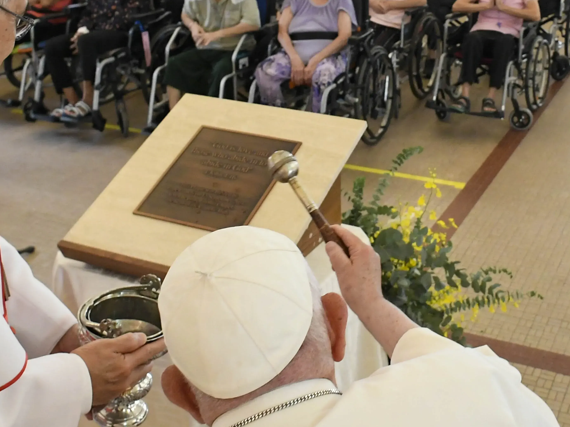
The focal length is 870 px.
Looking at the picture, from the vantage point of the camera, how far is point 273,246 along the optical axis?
1178 millimetres

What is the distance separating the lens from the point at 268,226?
225 centimetres

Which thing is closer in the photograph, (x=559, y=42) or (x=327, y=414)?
(x=327, y=414)

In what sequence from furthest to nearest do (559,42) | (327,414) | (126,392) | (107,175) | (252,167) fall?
(559,42), (107,175), (252,167), (126,392), (327,414)

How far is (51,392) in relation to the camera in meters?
1.42

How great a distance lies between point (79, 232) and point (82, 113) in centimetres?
336

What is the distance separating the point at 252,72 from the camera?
536 centimetres

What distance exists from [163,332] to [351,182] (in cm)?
355

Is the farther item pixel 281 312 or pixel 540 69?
pixel 540 69

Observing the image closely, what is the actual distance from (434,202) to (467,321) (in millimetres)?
1319

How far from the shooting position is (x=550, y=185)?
181 inches

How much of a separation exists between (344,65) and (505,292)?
7.54ft

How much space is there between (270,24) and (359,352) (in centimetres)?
331

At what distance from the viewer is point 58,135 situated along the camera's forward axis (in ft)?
18.4

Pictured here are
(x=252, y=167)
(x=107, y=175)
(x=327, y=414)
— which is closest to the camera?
(x=327, y=414)

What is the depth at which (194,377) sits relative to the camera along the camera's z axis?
1125mm

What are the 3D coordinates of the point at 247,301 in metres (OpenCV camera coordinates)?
(-0.04, 0.11, 1.10)

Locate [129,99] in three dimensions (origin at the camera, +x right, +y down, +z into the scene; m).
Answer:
(-1.10, -0.83, 6.45)

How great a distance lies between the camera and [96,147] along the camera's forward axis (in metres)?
5.39

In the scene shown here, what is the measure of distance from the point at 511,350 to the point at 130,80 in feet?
12.2

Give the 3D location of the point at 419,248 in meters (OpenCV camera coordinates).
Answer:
(0.39, 0.10, 2.47)

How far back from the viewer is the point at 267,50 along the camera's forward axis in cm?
539

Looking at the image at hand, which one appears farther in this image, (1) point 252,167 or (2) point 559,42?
(2) point 559,42
